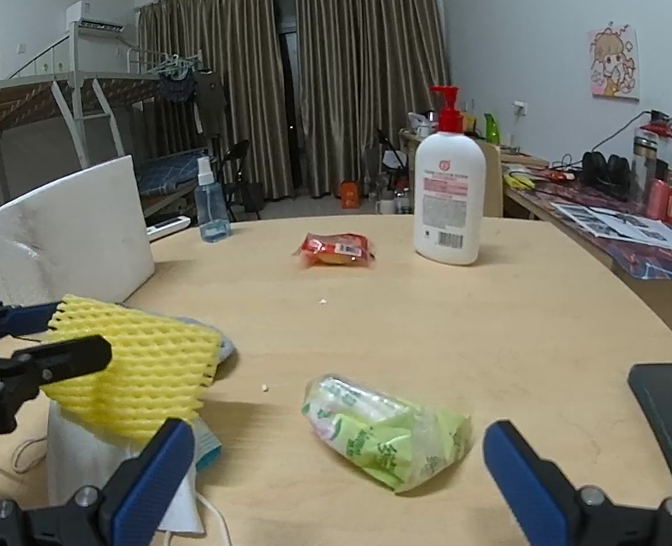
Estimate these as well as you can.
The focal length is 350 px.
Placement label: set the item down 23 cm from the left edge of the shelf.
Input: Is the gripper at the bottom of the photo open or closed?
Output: The gripper is open.
Input: Less than 0.26 m between the lens and the green packet at x=387, y=437?
Output: Yes.
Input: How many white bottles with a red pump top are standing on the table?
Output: One bottle.
Input: Can you tell how far the spot at x=178, y=189 is from the camera? Report lengths in metres. Roughly is fine.
Output: About 2.8 m.
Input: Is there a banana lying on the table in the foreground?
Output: No, there is not.
Input: Which is closer to where the photo was taken from, the spot at x=543, y=58 or the spot at x=80, y=288?
Output: The spot at x=80, y=288.
Input: Which of these is closer to the viewer: the spot at x=288, y=126 or the table at x=450, y=342?
Output: The table at x=450, y=342.
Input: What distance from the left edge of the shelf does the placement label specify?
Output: The placement label specifies 23 cm from the left edge of the shelf.
